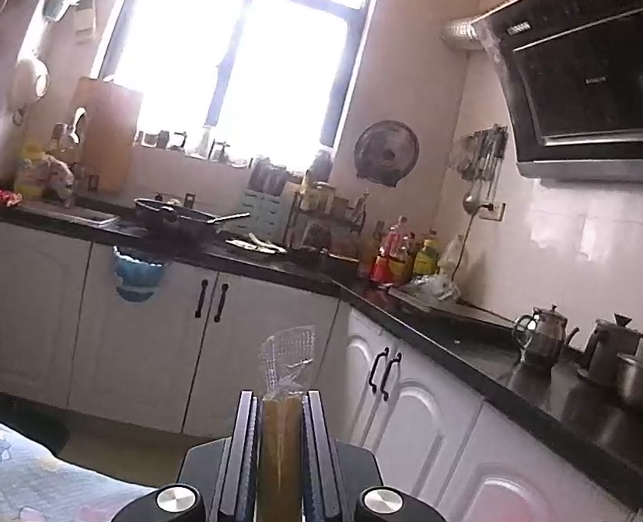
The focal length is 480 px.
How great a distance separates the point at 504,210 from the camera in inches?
69.09

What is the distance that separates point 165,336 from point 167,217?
380 millimetres

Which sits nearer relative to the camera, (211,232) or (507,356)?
(507,356)

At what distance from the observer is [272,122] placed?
211.8 cm

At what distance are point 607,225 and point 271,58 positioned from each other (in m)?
1.593

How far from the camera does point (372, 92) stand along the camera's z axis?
211.8 centimetres

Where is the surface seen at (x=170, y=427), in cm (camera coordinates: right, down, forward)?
(-50.9, 56.6, 150.7)

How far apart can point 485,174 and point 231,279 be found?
3.745 feet

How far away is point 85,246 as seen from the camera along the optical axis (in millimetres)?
1341

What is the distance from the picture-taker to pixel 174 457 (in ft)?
4.808

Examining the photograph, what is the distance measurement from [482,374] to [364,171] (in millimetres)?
1449

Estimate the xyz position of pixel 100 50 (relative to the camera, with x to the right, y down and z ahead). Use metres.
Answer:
(-0.929, -0.937, 1.780)

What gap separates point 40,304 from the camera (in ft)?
4.339

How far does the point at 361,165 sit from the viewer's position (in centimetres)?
211.6

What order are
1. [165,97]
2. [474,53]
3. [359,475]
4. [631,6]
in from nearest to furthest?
[359,475] < [631,6] < [165,97] < [474,53]

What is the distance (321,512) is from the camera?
7.7 cm

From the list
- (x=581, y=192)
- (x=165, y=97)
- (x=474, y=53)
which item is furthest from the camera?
(x=474, y=53)

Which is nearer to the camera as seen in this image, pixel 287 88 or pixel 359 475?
pixel 359 475

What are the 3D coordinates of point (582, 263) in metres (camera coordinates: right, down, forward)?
(0.799, -0.004, 1.310)

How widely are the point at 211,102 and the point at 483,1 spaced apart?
1.503m

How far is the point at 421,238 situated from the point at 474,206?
29.8cm

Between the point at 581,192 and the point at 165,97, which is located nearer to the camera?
the point at 581,192

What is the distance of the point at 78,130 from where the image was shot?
1552 mm
